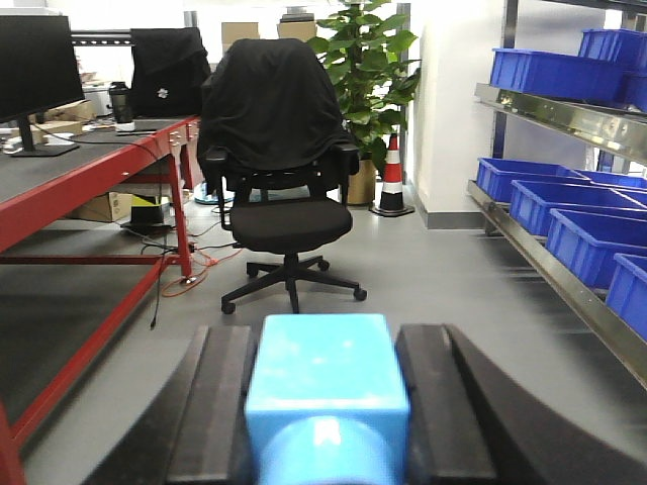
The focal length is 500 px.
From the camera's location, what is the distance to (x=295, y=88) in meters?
2.182

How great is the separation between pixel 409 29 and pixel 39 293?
2600 millimetres

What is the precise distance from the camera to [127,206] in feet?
10.263

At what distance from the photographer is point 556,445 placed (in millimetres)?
68

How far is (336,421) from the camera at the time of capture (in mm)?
81

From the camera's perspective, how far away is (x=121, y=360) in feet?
6.173

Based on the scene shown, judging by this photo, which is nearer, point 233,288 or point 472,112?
point 233,288

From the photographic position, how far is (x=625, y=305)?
135.5 centimetres

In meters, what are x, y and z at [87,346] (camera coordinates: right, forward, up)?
(-0.814, 1.749, -0.414)

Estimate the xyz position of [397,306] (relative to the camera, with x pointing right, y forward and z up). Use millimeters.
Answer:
(326, 2176, -348)

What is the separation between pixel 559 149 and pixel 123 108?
216.8 cm

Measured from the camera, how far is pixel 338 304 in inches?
86.77

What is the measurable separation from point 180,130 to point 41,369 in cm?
113.4

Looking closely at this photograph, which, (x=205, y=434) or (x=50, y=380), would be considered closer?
(x=205, y=434)

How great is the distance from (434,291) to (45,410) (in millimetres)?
1560

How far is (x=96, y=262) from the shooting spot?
2.388 meters
